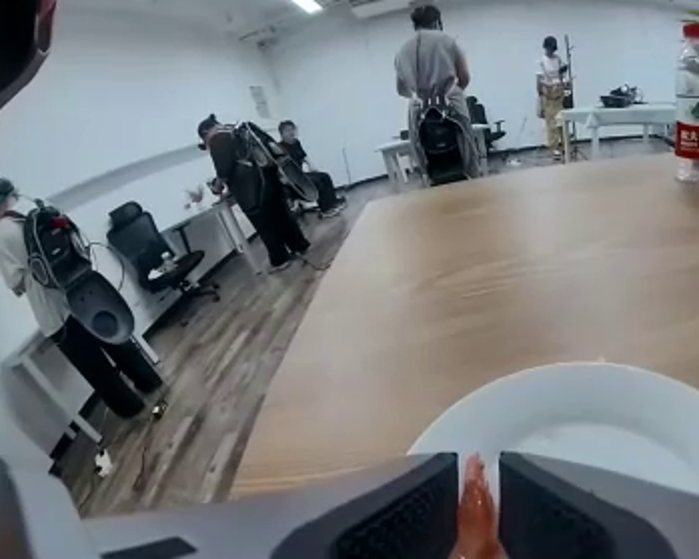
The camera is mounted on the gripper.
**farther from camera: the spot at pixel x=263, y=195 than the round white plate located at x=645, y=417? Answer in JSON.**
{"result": true}

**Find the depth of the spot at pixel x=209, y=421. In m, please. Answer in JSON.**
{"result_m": 1.61}

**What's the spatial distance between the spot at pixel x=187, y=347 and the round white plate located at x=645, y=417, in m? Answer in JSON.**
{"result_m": 2.89}

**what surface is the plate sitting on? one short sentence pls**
It's on a light wood-grain tabletop.

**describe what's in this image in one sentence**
A gripper holds a small orange-red item near a white plate on a wooden table, with several people, some wearing backpack gear, around a white-walled room behind it.

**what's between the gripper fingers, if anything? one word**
Shrimp

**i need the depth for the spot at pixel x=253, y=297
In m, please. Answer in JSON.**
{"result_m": 2.88}

